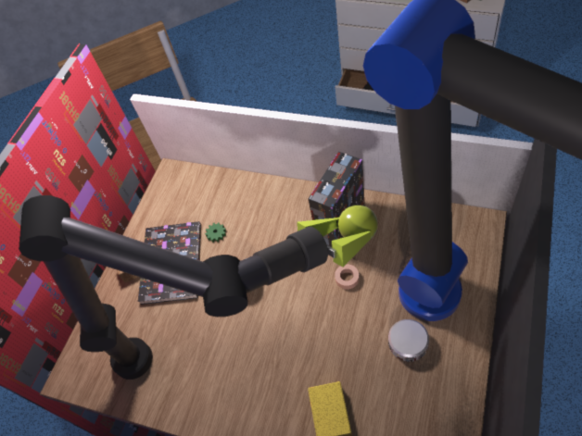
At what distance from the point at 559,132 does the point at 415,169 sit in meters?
0.255

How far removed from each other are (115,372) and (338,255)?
625 mm

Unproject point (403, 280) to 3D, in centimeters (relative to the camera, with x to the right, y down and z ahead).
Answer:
(23.5, 13.2, 116.9)

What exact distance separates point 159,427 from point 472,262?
78.8cm

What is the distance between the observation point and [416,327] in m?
1.197

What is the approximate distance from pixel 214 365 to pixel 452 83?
83.0 cm

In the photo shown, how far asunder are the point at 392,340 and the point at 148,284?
60.0cm

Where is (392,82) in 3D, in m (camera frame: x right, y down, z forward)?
(0.134, -0.179, 0.737)

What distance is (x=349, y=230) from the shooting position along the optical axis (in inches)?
38.98

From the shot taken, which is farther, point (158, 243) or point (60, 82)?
point (158, 243)

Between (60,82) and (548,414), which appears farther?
(548,414)

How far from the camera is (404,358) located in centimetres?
118.0

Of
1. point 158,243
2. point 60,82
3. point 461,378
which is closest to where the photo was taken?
point 461,378

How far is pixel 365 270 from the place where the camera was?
4.355ft

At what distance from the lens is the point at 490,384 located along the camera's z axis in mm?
1166

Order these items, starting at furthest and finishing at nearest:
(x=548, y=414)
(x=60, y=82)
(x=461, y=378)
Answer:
(x=548, y=414) > (x=60, y=82) > (x=461, y=378)

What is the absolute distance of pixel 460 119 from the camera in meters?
2.544

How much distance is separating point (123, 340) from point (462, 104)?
0.836 m

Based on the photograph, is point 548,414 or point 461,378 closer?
point 461,378

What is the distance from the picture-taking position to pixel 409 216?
3.307 ft

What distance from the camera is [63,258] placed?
0.870 m

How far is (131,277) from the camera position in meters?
1.392

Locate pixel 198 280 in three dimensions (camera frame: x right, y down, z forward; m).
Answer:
(-0.140, 0.096, 0.850)
